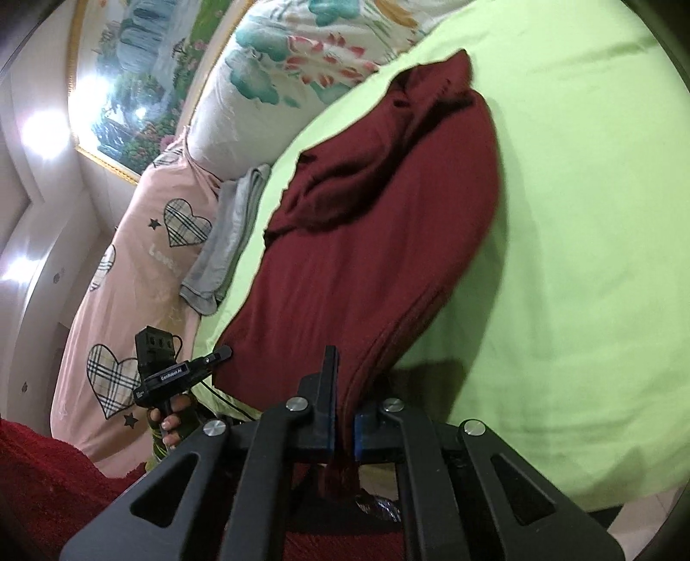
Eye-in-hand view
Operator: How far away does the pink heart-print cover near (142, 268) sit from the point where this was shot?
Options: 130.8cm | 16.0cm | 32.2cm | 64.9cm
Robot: 64.9cm
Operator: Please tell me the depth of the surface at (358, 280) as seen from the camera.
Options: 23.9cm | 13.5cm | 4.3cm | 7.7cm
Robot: 23.9cm
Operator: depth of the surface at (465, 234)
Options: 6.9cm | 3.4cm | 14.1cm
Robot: 14.1cm
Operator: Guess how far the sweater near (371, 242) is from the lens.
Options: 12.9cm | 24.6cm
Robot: 24.6cm
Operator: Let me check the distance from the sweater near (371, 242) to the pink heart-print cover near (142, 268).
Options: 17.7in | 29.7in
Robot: 29.7in
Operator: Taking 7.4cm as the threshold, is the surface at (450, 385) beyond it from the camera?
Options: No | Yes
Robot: Yes
